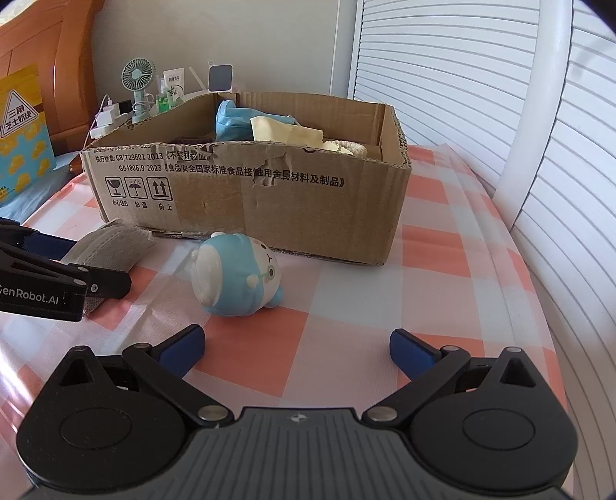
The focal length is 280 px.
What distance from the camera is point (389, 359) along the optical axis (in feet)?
0.472

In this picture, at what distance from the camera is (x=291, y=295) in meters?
0.178

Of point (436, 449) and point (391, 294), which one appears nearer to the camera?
point (436, 449)

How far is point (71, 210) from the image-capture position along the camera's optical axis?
249mm

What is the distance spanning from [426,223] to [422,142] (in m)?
0.389

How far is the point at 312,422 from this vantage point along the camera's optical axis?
0.052 m

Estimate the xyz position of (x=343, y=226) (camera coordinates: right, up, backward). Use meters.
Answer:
(0.028, 0.023, -0.176)

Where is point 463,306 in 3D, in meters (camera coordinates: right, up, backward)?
(0.111, -0.028, -0.169)

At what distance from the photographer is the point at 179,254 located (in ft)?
0.662

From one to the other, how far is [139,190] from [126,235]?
0.037 metres

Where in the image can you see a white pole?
(539,115)

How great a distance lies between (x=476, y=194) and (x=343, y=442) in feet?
1.141

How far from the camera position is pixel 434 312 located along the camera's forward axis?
0.544 ft

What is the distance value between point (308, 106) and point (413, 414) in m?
0.381

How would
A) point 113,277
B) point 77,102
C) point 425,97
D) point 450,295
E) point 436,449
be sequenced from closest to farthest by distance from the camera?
point 436,449 < point 113,277 < point 450,295 < point 425,97 < point 77,102

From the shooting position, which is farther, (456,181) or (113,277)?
(456,181)

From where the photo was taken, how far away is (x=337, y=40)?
29.32 inches

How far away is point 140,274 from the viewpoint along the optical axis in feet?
0.608
